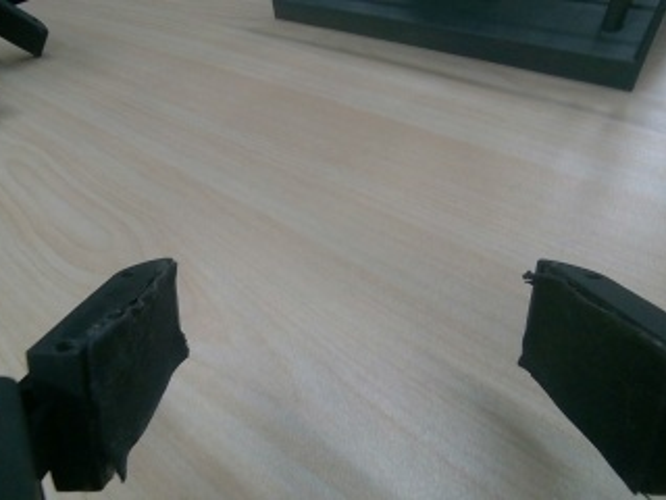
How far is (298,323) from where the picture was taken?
13.7 cm

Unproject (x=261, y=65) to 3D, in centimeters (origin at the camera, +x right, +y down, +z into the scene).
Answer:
(-4.3, -11.0, 26.7)

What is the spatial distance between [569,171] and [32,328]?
199 mm

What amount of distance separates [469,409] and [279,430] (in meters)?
0.048

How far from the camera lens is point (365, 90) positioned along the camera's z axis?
233mm

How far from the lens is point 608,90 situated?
0.212 m

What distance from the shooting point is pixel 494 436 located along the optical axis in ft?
0.362

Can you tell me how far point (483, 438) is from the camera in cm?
11.0

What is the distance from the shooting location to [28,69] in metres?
0.302

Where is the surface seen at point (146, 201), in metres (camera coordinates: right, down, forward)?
(-0.078, -0.021, 0.186)

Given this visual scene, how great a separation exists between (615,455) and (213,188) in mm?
159

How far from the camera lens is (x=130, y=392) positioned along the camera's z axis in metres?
0.072

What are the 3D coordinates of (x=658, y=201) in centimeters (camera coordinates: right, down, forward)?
(11.2, -1.7, 16.0)

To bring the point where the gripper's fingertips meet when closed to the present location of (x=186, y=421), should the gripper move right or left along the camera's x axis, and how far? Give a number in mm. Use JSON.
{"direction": "left", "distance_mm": 42}

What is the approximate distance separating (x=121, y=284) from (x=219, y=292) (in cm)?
6.9

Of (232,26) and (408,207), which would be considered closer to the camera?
(408,207)

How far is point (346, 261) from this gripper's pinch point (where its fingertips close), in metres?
0.040

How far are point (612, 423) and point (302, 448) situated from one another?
0.067 metres

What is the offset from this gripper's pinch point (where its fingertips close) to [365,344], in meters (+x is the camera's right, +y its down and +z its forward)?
(0.006, 0.021, 0.017)

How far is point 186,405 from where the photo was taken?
121mm

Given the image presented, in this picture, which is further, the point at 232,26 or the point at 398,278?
the point at 232,26

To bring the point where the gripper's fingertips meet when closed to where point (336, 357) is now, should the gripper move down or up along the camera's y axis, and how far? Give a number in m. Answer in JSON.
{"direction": "down", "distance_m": 0.024}

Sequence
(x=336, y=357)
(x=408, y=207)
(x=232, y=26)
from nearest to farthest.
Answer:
1. (x=336, y=357)
2. (x=408, y=207)
3. (x=232, y=26)

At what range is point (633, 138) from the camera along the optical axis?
18.6cm

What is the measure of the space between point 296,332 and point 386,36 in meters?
0.207

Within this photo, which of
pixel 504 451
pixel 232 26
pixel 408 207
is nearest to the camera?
pixel 504 451
